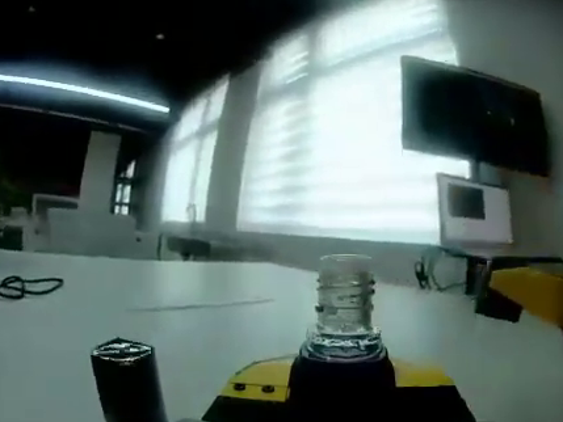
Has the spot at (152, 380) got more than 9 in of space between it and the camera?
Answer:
no
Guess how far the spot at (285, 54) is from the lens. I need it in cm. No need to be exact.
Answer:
It's 208 cm away.
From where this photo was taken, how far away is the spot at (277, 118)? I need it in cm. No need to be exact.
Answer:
The spot at (277, 118) sits about 200 cm away.
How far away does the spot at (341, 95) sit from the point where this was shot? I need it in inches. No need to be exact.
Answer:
Depth: 62 in.
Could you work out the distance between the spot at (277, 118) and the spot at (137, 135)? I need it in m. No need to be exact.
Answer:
Straight line: 3.00 m.
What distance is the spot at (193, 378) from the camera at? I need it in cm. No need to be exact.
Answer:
Close to 22 cm.
